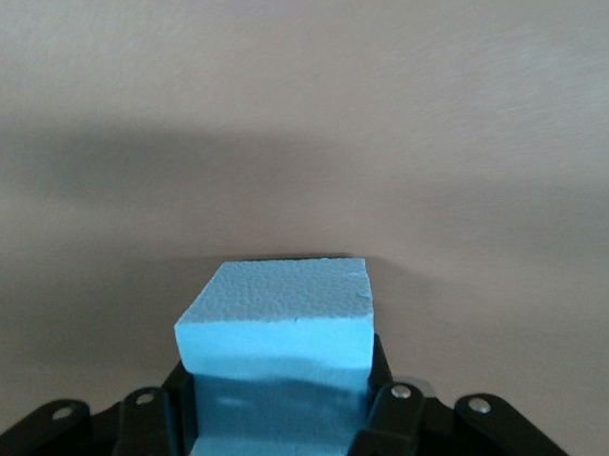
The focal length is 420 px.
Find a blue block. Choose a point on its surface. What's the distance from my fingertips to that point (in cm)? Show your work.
Where the fingertips would meet: at (287, 355), depth ≈ 16.4 cm
Blue block: at (274, 337), depth ≈ 12.5 cm
Forward = object depth − fingertip depth = 12.5 − 16.4 = -3.9 cm
Right of the fingertips ≈ -0.1 cm
Down from the fingertips ≈ -2.0 cm
Distance = √(forward² + right² + down²) = √((-3.9)² + (-0.1)² + (-2.0)²) = 4.4 cm
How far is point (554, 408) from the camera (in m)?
0.189
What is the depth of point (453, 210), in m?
0.176
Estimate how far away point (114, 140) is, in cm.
18.0
